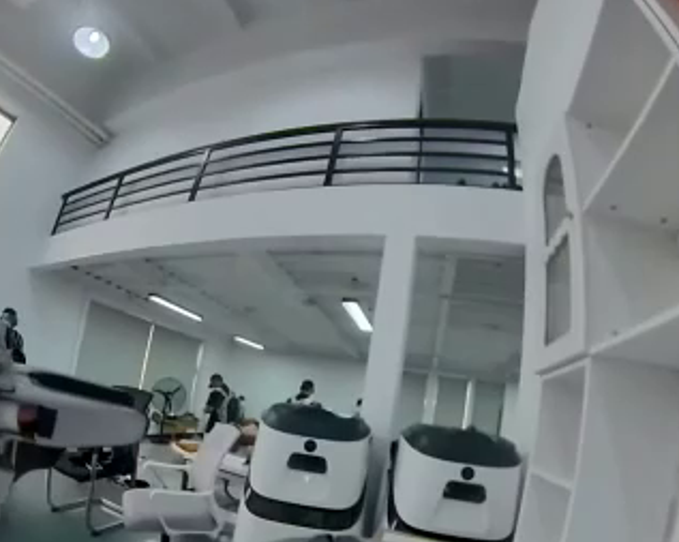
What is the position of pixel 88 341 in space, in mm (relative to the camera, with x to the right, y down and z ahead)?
(-4377, 947, 4711)

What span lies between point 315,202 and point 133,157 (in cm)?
349.4

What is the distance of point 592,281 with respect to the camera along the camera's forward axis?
1.860 ft

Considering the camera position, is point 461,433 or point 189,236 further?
point 189,236

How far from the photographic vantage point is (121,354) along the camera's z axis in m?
5.320

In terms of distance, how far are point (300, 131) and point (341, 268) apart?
1.507 m

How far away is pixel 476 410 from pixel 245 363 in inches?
180.95

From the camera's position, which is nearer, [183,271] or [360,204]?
[360,204]

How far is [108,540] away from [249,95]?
490.1cm

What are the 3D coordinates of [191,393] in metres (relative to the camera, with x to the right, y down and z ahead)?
(-3.188, 2.437, 6.095)

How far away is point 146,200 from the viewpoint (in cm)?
371.4

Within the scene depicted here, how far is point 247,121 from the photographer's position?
3985 mm

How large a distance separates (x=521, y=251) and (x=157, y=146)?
15.328 feet

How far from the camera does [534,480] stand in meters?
0.620

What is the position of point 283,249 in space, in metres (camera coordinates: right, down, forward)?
(-0.575, -0.232, 3.416)

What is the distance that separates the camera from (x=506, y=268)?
281.6cm

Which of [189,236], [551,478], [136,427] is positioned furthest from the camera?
[189,236]

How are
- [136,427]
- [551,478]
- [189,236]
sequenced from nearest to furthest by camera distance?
[136,427], [551,478], [189,236]

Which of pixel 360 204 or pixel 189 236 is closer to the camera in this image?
pixel 360 204

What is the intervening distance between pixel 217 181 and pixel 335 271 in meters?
1.630

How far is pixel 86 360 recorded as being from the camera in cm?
457.7

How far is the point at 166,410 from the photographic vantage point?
18.002ft

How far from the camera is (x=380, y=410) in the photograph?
1869mm
